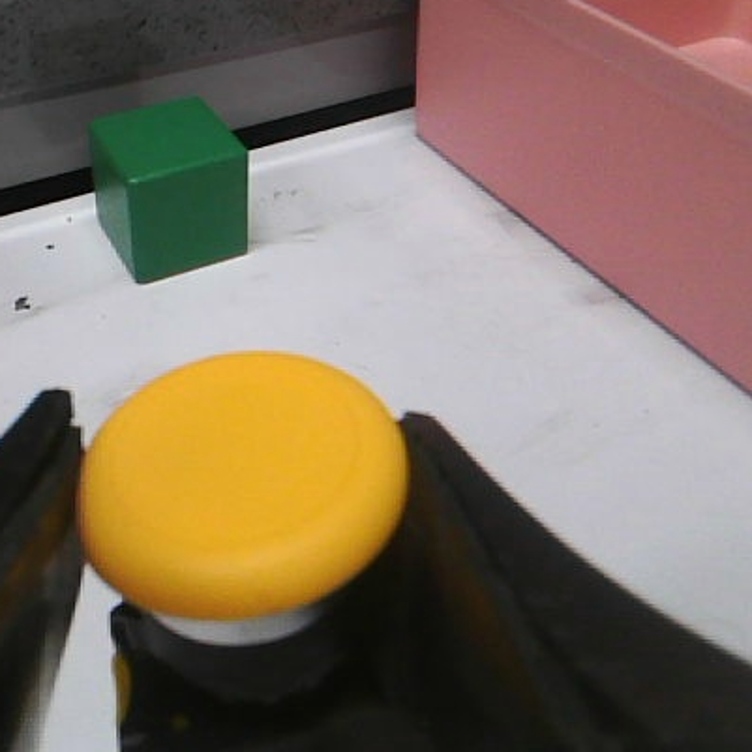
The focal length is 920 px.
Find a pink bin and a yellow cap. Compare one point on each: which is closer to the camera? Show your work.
Pink bin: pixel (632, 34), depth ≈ 30.0 cm
Yellow cap: pixel (246, 481), depth ≈ 9.9 cm
Comparison: 9.9 < 30.0
Closer to the camera: yellow cap
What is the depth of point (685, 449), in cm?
29.3
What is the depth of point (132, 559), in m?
0.093
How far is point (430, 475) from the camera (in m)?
0.098
